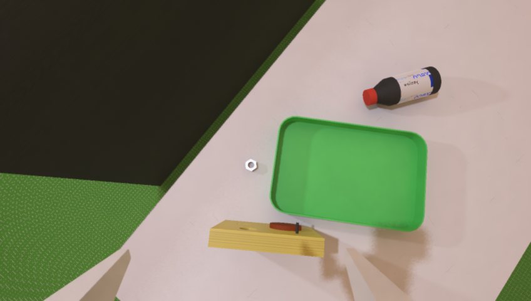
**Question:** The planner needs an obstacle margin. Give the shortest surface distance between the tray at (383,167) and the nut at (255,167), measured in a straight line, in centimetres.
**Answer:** 3.1 cm

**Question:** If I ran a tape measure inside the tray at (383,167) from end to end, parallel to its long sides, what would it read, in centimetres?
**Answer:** 26.2 cm

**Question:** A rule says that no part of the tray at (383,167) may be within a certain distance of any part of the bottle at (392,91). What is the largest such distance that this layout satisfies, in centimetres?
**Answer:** 4.0 cm

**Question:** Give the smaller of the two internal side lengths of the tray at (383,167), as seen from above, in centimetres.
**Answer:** 17.0 cm

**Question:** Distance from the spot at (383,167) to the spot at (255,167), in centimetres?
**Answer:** 23.9 cm

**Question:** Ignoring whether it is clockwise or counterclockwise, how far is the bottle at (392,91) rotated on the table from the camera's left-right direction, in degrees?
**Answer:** 15°

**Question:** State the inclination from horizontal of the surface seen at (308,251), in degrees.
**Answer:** 0°

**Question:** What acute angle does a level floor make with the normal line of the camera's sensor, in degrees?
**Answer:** 80°

